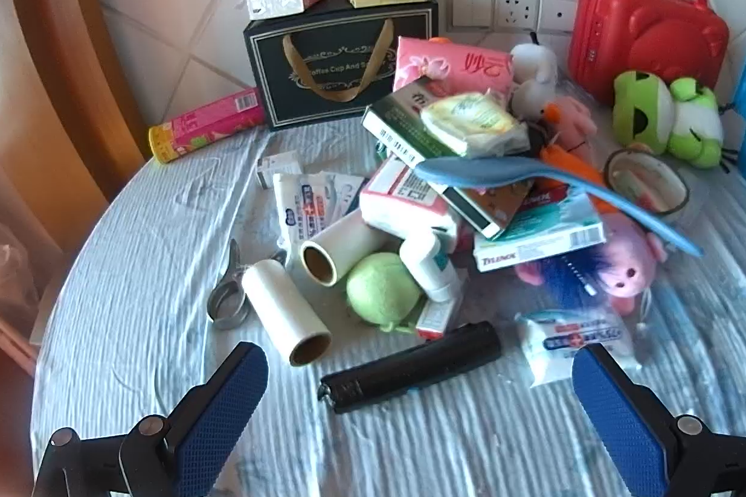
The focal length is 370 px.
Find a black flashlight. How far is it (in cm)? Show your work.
Pixel: (411, 366)
Edge pixels: (402, 350), (416, 388)
Apparent size = √((416 − 402)² + (388 − 350)²) = 40 px
Actual size ≈ 3.3 cm
Depth = focal length × actual size / apparent size = 370 × 3.3 / 40 = 30.5 cm
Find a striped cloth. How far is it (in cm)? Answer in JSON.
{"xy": [429, 477], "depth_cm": 25.0}
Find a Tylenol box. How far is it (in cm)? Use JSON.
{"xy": [540, 244], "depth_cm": 28.5}
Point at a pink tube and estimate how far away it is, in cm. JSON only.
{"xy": [205, 126], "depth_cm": 51.0}
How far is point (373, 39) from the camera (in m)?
0.476
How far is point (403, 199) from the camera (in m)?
0.302
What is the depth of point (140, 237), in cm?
41.9
